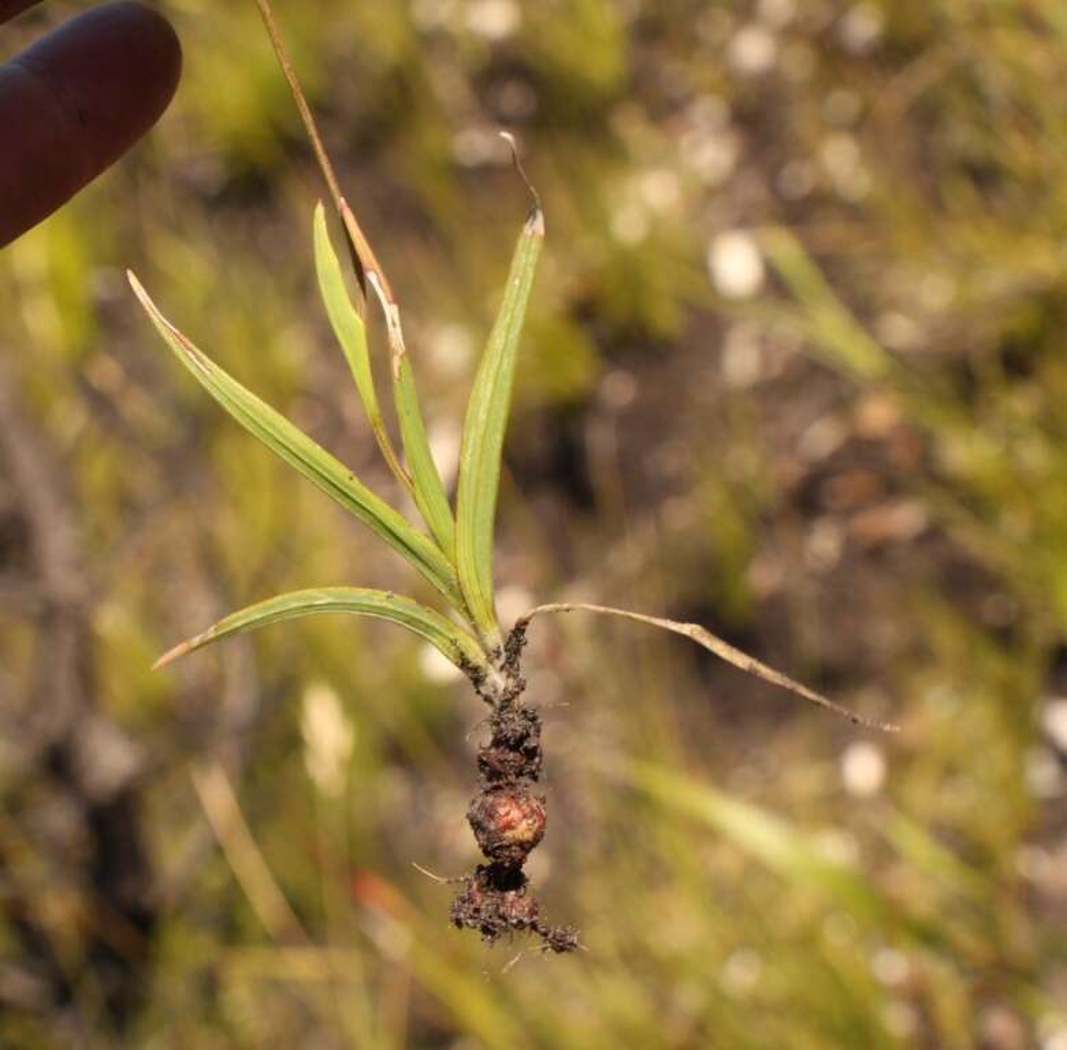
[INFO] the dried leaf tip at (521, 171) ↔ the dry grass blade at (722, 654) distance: 6.2 centimeters
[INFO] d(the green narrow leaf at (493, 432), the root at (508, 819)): 4.8 centimeters
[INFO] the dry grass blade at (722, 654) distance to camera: 24.9 centimeters
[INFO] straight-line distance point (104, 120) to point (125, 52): 1.3 centimeters
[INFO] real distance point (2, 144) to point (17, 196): 0.9 centimeters
